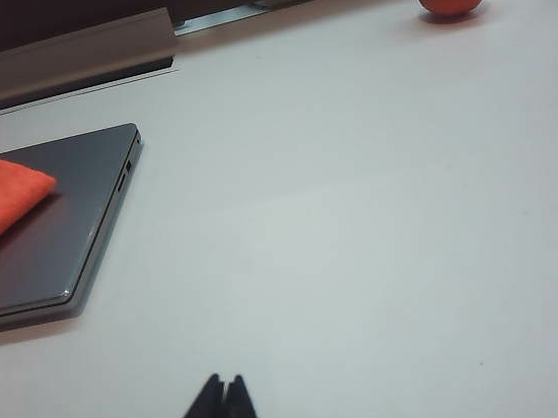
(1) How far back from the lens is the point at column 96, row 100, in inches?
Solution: 23.3 in
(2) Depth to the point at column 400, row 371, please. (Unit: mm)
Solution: 214 mm
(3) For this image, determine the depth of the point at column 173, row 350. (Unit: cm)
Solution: 25.1 cm
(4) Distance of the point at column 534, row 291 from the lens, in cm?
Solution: 23.3 cm
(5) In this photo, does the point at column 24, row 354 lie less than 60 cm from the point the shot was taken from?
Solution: yep
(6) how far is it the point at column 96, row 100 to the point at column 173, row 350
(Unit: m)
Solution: 0.439 m
